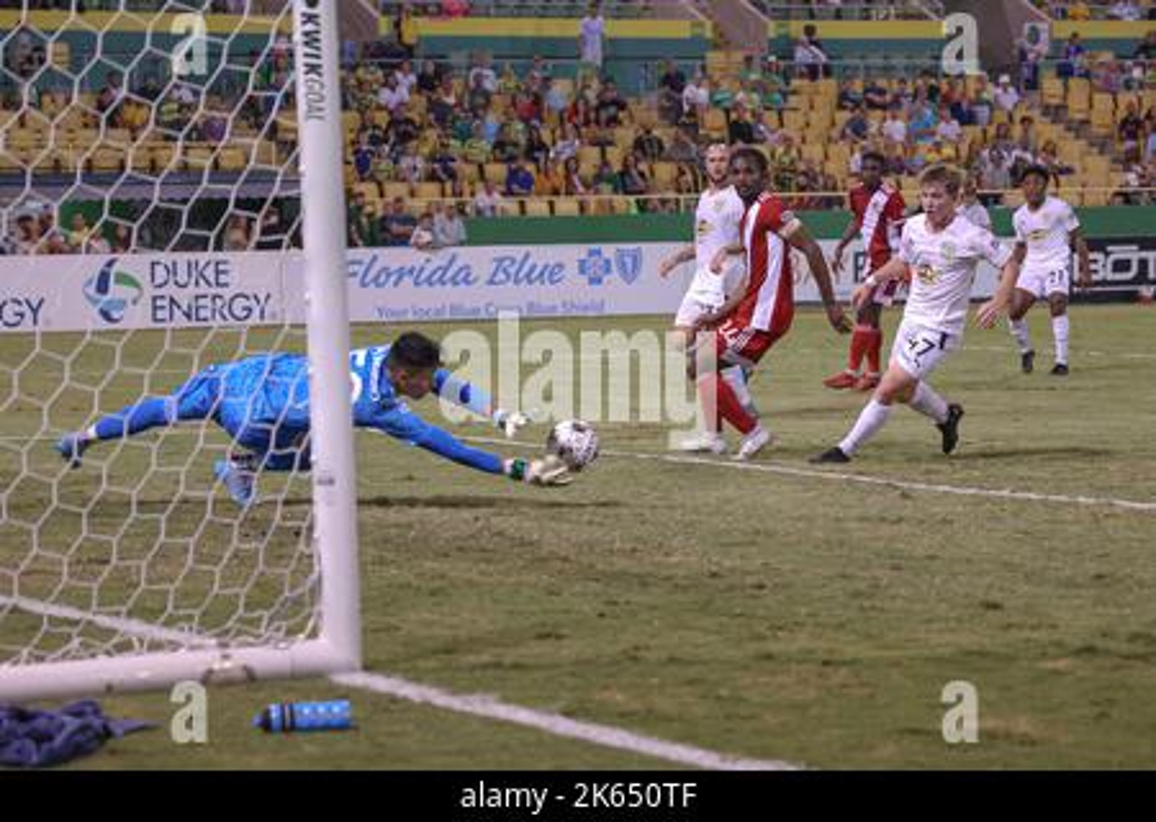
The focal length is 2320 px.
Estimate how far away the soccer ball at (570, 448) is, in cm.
1246.1
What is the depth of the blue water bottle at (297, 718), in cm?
710.9
